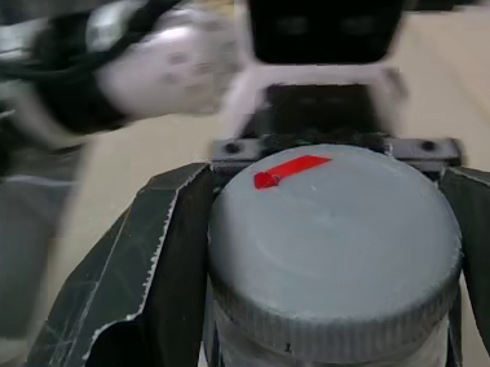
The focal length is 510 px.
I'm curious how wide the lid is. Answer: A gripper closing on the lid needs an opening of about 4.2 cm.
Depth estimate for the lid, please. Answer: The camera's distance to the lid comes out to 8.5 cm.
